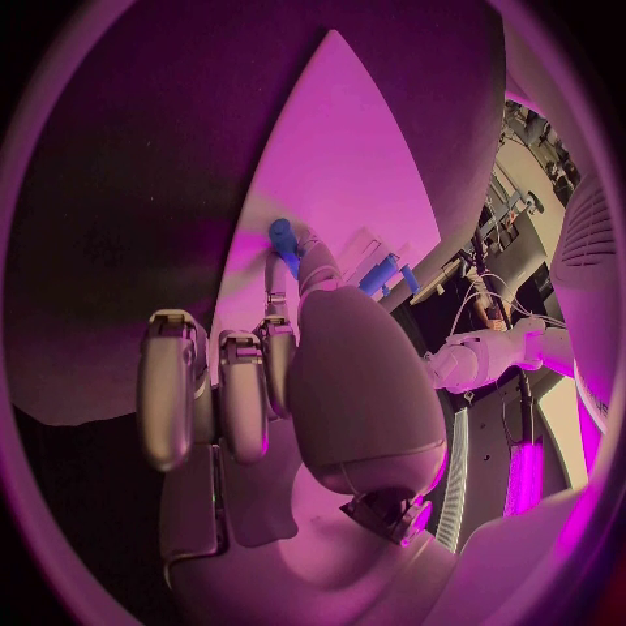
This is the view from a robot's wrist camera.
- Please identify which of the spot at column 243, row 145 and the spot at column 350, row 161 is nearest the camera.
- The spot at column 243, row 145.
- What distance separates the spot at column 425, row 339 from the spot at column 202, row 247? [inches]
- About 123.1 in.
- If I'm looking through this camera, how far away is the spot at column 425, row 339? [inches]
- About 97.6 in.
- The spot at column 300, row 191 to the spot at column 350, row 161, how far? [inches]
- About 1.4 in.
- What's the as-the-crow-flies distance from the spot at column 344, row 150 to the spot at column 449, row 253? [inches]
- About 24.3 in.
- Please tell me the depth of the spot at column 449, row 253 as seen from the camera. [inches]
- About 18.9 in.
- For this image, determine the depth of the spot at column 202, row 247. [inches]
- About 3.7 in.
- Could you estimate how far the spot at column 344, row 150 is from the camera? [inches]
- About 3.3 in.
